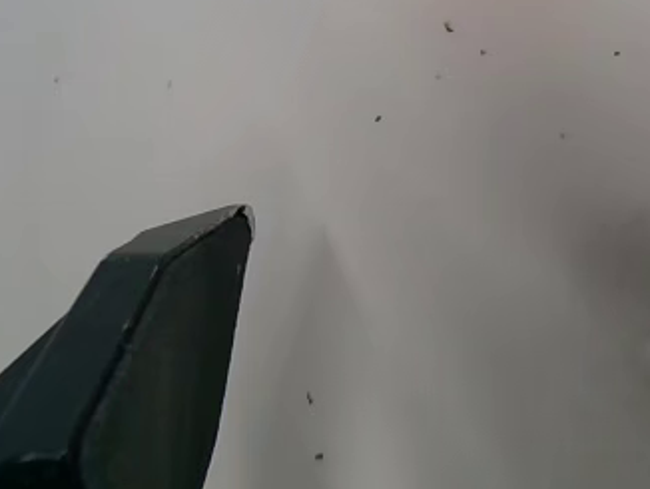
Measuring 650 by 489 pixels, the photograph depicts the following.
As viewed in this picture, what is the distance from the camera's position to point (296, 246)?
0.13m

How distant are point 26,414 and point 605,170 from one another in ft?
0.27

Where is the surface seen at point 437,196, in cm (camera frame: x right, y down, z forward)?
(1.8, -0.7, 12.2)

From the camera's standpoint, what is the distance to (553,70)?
12.1cm

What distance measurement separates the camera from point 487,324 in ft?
0.36

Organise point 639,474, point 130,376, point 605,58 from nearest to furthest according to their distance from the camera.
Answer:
point 130,376
point 639,474
point 605,58

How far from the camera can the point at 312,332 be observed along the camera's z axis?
0.12 meters

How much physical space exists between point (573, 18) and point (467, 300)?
50mm

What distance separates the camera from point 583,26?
12.2 centimetres

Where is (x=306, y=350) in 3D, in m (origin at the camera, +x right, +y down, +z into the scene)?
(-0.003, 0.016, 0.122)

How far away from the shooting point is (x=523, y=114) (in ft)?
0.40

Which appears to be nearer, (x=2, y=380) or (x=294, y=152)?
(x=2, y=380)

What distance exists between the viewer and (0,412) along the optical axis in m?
0.07

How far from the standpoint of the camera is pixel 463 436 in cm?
10.7

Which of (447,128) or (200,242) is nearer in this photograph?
(200,242)

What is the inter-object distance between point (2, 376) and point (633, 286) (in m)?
0.08

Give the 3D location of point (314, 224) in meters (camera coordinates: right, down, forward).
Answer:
(-0.002, -0.003, 0.130)

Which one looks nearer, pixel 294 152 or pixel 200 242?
pixel 200 242

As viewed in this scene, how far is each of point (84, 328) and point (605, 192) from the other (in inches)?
2.90

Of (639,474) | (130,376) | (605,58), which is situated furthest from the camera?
(605,58)

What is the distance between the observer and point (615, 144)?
0.11 meters

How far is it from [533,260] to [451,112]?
3.0 cm
